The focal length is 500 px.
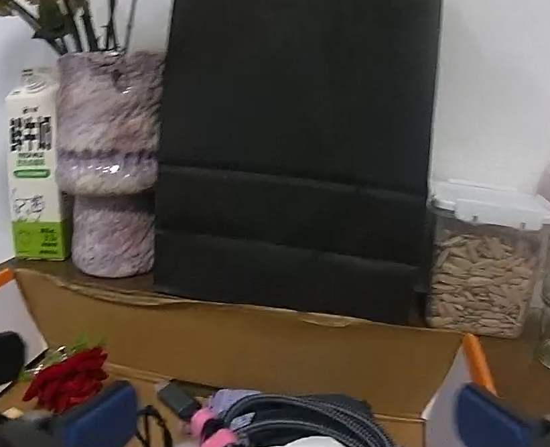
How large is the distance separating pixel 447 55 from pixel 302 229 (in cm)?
24.0

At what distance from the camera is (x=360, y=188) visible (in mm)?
422

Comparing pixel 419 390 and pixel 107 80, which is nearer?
pixel 419 390

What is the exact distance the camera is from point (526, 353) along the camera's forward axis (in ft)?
1.295

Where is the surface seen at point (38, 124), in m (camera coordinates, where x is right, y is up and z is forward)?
(-0.276, 0.119, 0.530)

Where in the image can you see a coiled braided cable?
(324, 439)

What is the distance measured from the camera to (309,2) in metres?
0.404

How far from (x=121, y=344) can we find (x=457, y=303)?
291 mm

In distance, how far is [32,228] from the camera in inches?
22.09

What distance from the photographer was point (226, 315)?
312mm

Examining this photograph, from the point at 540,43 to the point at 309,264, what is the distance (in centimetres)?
33.4

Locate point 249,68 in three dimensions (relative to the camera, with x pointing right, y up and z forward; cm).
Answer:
(-2.4, 13.9, 43.2)

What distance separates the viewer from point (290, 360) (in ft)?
1.014

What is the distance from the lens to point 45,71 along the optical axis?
54.2cm

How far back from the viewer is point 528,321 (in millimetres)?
438

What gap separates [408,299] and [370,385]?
0.469 ft

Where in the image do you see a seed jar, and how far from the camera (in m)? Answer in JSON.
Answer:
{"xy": [486, 274], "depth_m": 0.411}

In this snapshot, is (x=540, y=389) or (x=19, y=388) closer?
(x=19, y=388)

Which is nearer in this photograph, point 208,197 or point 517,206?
point 517,206
